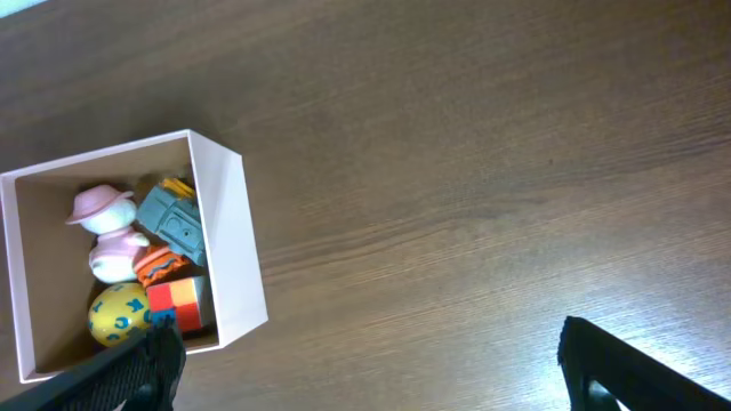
left or right from the fingertips to the box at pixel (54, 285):
Left.
measured fingertip distance to the ball:
35.5 centimeters.
TCP approach distance the box:
22.0 centimeters.
